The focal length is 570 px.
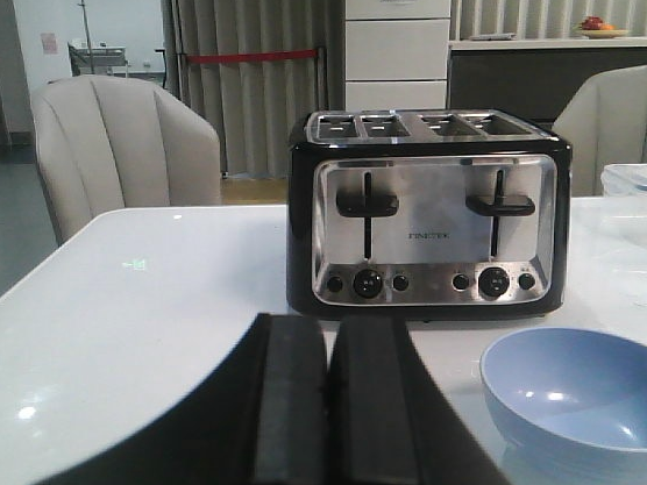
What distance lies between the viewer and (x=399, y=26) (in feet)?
10.71

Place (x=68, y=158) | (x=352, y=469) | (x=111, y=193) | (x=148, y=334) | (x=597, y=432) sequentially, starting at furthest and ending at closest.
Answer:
(x=111, y=193), (x=68, y=158), (x=148, y=334), (x=597, y=432), (x=352, y=469)

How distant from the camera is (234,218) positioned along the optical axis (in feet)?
2.88

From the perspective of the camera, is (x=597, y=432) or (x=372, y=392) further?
(x=597, y=432)

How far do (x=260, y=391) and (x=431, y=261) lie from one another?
445mm

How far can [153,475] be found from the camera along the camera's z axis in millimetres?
66

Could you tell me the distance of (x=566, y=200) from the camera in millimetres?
501

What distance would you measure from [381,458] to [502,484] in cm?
1.5

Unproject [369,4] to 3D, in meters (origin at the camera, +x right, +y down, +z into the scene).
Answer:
(0.263, -1.362, 3.236)

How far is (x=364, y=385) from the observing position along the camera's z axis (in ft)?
0.30

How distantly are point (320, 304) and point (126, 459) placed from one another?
1.508 feet

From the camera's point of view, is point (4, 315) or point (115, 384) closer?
point (115, 384)

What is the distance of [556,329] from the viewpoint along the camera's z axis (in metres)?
0.42

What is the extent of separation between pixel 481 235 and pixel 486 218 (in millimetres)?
17

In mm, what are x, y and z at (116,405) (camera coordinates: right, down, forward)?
(-155, 122, 438)

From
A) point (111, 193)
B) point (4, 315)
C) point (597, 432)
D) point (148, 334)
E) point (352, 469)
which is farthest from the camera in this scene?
point (111, 193)

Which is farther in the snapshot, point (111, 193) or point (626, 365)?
point (111, 193)

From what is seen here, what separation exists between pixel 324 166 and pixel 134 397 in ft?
0.78

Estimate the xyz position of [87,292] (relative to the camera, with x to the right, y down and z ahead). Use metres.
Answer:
(-0.257, 0.054, 0.632)

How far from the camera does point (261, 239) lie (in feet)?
2.58

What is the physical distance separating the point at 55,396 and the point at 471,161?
0.39 meters

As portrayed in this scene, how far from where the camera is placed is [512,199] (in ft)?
1.61

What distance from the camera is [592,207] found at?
0.89 meters
